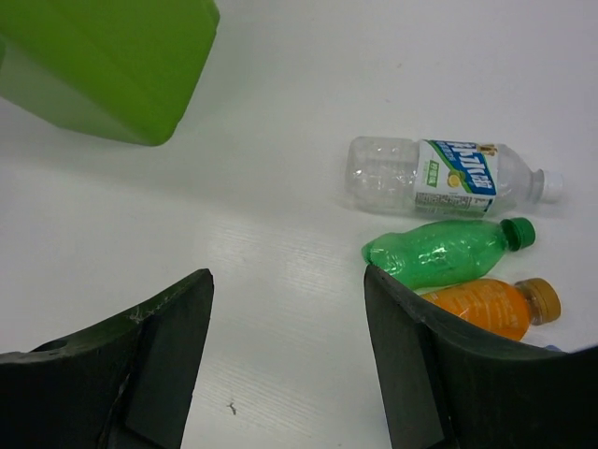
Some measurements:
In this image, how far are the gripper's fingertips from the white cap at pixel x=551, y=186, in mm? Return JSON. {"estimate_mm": 300}
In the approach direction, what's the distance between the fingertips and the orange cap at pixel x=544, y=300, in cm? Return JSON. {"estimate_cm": 7.1}
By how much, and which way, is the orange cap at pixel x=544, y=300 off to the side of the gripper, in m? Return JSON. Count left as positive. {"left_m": -0.214}
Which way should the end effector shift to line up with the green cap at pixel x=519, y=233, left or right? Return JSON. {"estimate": "right"}
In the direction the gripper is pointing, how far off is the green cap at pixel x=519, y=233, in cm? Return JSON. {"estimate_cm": 13.3}
